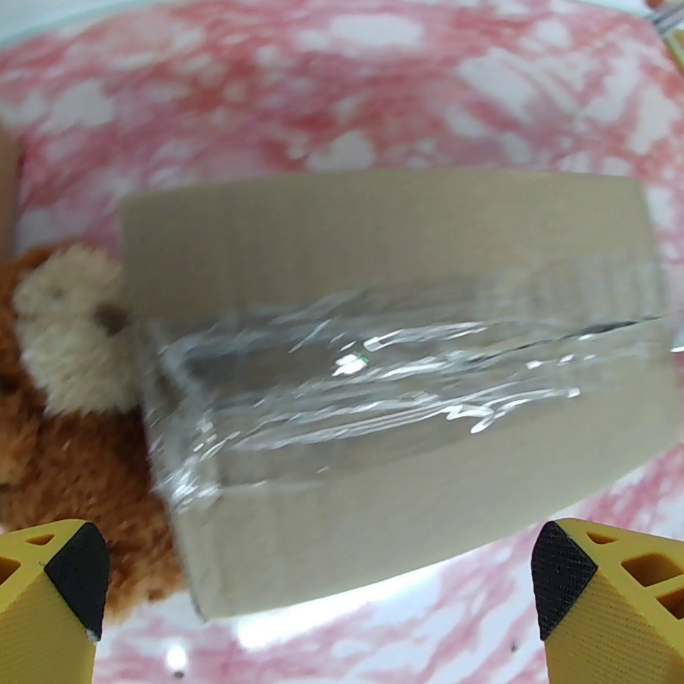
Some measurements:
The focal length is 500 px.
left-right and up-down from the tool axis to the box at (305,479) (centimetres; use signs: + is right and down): 0.3, 2.8
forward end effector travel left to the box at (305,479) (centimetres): 4.4
